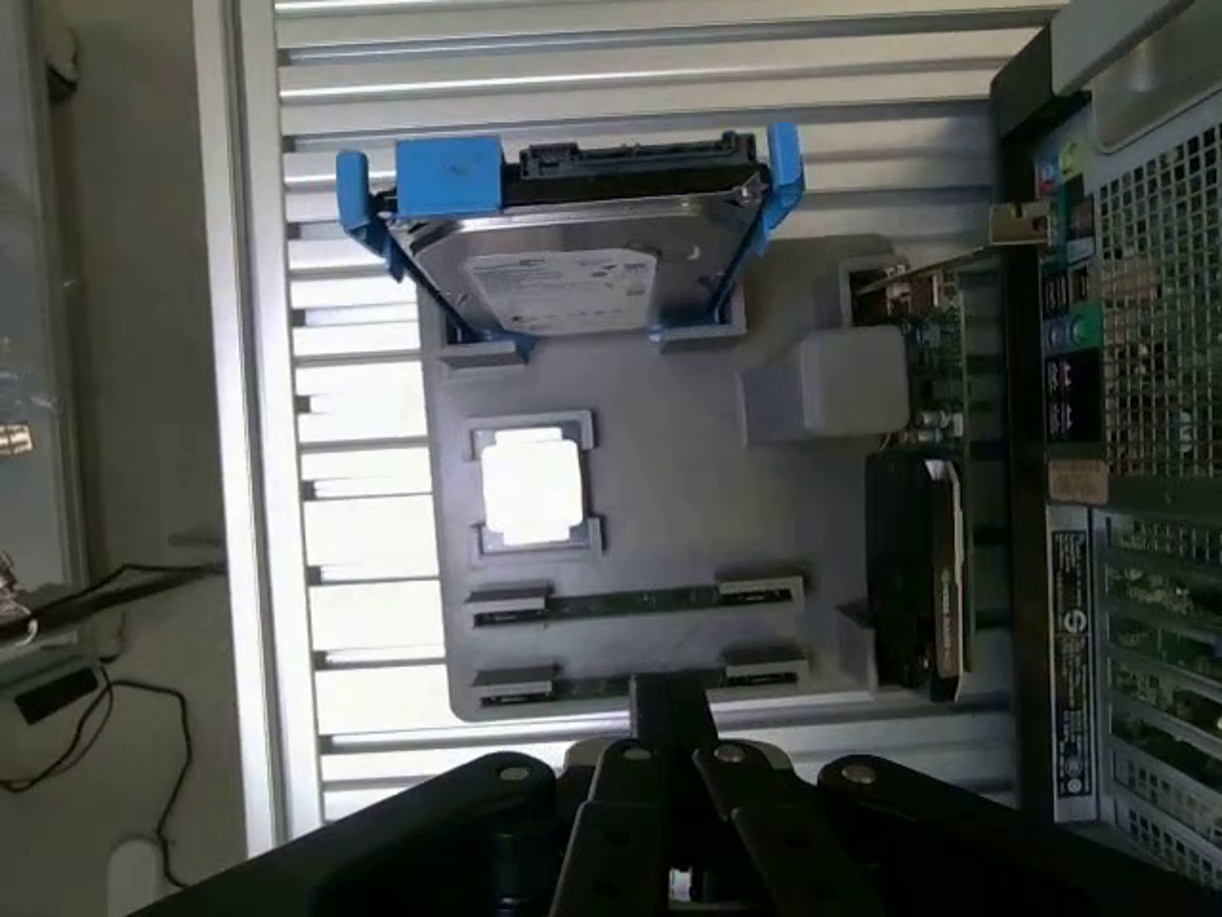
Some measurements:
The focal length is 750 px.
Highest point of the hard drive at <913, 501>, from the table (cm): 8
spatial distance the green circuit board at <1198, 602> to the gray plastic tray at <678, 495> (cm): 20
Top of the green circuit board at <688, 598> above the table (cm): 3
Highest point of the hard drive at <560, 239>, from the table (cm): 17
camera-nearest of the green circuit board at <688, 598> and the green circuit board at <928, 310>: green circuit board at <928, 310>
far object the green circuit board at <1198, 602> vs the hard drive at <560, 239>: green circuit board
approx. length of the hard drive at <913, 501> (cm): 9
